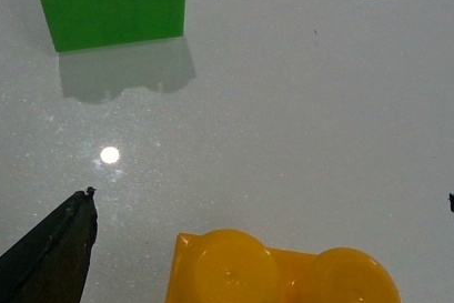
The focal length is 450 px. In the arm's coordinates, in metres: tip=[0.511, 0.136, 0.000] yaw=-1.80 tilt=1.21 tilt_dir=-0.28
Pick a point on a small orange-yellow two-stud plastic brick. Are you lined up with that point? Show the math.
Small orange-yellow two-stud plastic brick: pixel (280, 296)
Where the gripper would land if it went straight down: (244, 222)
Gap right in the image ≈ 0.010 m
Gap up in the image ≈ -0.017 m
Image right, in the arm's axes = (cos(yaw), sin(yaw)) = (cos(-1.80), sin(-1.80)) = (-0.227, -0.974)
Image up, in the arm's axes = (-sin(yaw), cos(yaw)) = (0.974, -0.227)
Move = gap right · image right + gap up · image up = 0.010 · (-0.227, -0.974) + (-0.017) · (0.974, -0.227) = (-0.019, -0.006) m
Target = tip + move = (0.511, 0.136) + (-0.019, -0.006) = (0.492, 0.130) m
Length of the move = √((-0.019)² + (-0.006)²) = 0.01992 m
Lined up (within 0.02 m)? 0.01992 < 0.02, so yes
